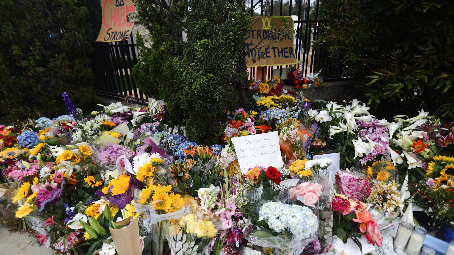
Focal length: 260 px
> Using depth, how far is the cardboard sign at (267,44) from the glass candle jar at (403,234)? Use a full sentence.
The glass candle jar at (403,234) lies at a distance from the cardboard sign at (267,44) of about 1.61m.
> How long is the glass candle jar at (403,234) at its longest point? Use a full sentence.
The longest measurement of the glass candle jar at (403,234) is around 0.12m.
> The glass candle jar at (403,234) less wide than 0.025m? Write 1 for yes and 0 for no.
0
> width of the cardboard sign at (267,44)? Use a full sentence.
The breadth of the cardboard sign at (267,44) is about 0.52m.
